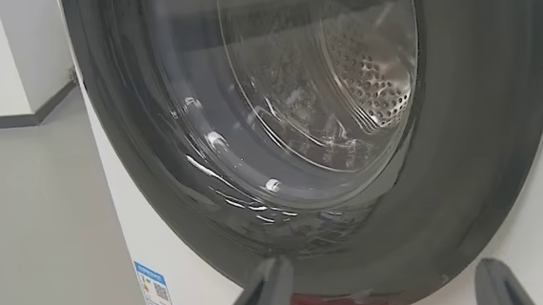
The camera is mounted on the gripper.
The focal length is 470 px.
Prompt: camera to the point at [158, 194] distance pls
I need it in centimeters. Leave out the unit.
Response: 52.8

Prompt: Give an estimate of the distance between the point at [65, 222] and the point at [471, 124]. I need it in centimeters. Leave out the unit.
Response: 100.0

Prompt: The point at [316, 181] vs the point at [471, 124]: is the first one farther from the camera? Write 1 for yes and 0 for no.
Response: 1

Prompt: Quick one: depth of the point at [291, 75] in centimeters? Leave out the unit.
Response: 45.1

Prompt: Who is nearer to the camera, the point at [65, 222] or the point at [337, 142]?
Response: point at [337, 142]

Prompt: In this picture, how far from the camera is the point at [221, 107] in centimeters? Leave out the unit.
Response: 52.3

